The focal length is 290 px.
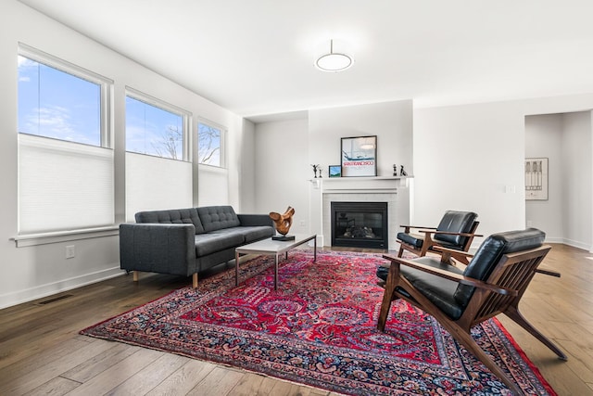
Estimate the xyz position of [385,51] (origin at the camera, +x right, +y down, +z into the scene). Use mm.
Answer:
(1066, -1745, 3467)

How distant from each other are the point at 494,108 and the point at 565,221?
2.68m

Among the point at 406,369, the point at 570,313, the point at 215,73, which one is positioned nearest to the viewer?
the point at 406,369

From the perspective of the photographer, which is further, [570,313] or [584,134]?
[584,134]

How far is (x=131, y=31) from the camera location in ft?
9.93

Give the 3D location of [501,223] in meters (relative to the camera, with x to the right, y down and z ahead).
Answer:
(3.71, 0.47, 5.26)

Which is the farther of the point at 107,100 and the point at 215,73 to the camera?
the point at 215,73

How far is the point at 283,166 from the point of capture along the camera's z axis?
646cm

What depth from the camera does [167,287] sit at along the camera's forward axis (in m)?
3.00

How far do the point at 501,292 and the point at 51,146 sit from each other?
3844 millimetres

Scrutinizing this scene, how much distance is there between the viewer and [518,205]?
518cm

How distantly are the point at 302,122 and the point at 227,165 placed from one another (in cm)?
190

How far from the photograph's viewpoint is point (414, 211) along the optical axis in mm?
5672

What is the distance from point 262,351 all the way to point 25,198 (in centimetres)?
264

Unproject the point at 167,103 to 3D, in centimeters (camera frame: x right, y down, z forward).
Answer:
(-191, -140, 430)

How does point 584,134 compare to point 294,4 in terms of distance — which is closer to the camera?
point 294,4

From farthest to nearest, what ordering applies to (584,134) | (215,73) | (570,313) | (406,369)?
1. (584,134)
2. (215,73)
3. (570,313)
4. (406,369)

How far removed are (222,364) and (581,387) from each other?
71.4 inches

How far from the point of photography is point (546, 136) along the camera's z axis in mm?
5812

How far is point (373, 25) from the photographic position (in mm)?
2928

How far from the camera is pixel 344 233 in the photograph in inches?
221

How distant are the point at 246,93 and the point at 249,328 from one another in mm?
3904

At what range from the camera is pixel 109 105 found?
11.4 ft
